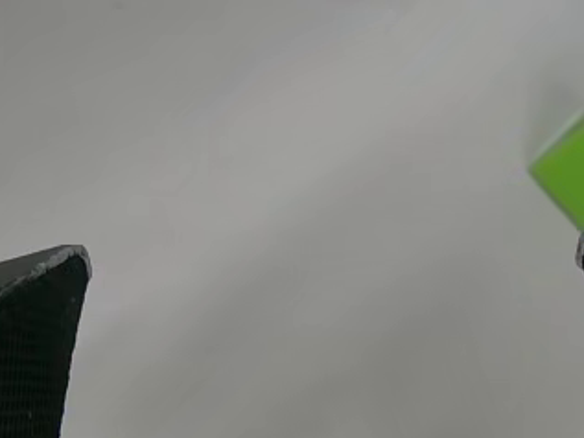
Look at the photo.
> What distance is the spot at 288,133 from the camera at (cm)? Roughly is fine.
The spot at 288,133 sits about 20 cm away.
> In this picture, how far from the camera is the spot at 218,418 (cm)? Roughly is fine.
18 cm, roughly.
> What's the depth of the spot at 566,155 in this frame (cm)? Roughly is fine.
Its depth is about 21 cm.
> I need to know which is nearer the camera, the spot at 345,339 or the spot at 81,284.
The closer one is the spot at 81,284.
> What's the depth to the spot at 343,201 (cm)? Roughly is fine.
The spot at 343,201 sits about 20 cm away.
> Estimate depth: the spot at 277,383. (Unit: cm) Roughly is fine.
It's roughly 18 cm from the lens.
